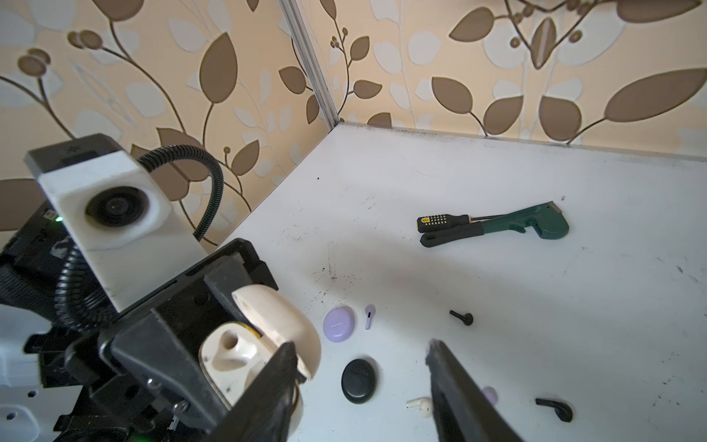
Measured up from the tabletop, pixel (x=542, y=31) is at 7.4 in.
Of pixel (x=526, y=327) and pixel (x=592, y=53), pixel (x=526, y=327) is lower.
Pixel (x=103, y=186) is 13.9 in above the tabletop.
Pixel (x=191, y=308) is 10.9 in above the tabletop.
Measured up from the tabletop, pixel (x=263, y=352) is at 11.3 in.
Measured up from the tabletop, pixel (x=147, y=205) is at 13.2 in.
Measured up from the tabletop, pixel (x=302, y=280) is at 0.0 in.
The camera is 15.2 in above the tabletop.
